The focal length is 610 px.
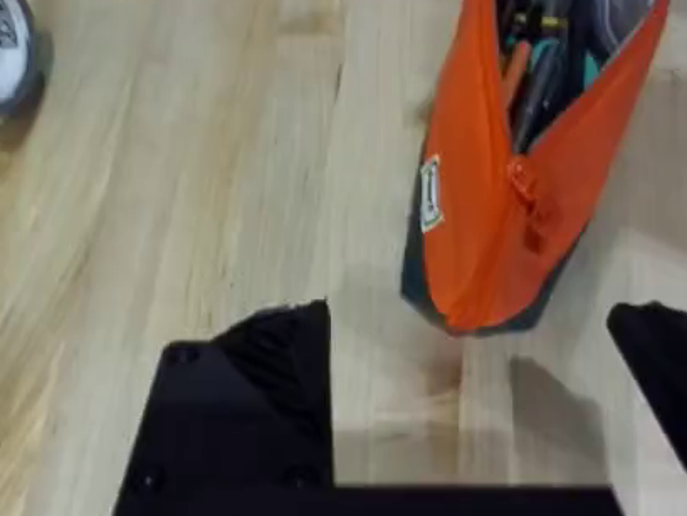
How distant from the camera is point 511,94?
1.160ft

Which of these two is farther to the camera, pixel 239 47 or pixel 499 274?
pixel 239 47

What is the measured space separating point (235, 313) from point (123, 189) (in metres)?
0.11

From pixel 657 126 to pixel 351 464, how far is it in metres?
0.27

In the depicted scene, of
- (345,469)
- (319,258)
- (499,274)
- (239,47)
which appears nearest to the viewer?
(499,274)

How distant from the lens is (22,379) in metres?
0.35

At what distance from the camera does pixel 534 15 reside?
14.83 inches

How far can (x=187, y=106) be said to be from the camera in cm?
40.2

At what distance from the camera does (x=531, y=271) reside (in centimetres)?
30.2

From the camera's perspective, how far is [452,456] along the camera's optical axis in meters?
0.32

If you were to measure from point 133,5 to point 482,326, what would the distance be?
32.5cm

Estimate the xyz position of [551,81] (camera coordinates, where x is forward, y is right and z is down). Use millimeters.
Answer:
(351, 118, -100)

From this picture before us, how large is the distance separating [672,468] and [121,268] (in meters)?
0.32

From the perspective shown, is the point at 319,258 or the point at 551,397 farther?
the point at 319,258

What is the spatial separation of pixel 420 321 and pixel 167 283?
0.496ft

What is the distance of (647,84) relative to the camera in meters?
0.39

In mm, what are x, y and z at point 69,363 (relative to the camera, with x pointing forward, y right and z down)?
(349, -158, 61)

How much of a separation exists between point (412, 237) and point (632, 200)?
0.13 metres

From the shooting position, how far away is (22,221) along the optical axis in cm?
38.1

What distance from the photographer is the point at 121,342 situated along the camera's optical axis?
35.1 centimetres

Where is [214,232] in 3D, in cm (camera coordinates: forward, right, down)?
(37.2, -7.9, -1.5)

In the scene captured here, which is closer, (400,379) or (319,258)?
(400,379)

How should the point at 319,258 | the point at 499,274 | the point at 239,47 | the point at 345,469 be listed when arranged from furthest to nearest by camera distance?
the point at 239,47
the point at 319,258
the point at 345,469
the point at 499,274
